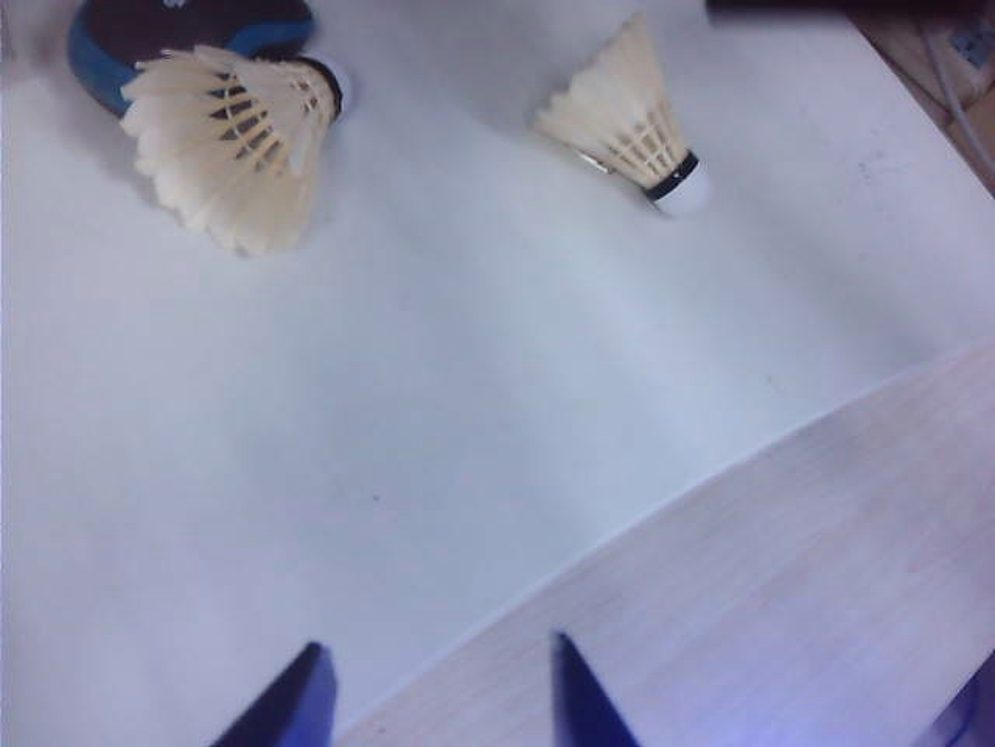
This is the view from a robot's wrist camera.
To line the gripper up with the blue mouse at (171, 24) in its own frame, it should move 10.7 cm left and 6.7 cm up.
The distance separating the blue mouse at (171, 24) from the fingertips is 23.7 cm.
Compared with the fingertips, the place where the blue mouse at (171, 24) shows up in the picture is higher.
